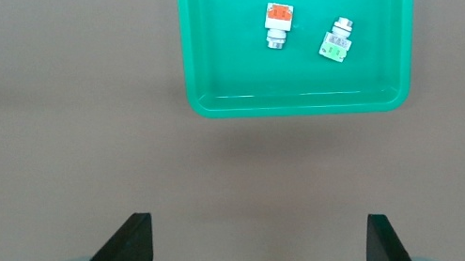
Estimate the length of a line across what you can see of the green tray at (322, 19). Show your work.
True span ≈ 32.9 cm
Edges: (180, 26), (411, 16)
Span in the image = √((411 − 180)² + (26 − 16)²) = 231 px
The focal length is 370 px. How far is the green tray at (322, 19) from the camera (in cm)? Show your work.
Depth = focal length × true span ÷ span in the image = 370 × 32.9 ÷ 231 = 52.7 cm
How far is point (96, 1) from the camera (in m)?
0.53
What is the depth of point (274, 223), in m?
0.62
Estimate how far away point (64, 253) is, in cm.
62.3
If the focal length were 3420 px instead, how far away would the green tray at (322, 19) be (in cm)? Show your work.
Depth = focal length × true span ÷ span in the image = 3420 × 32.9 ÷ 231 = 487.1 cm
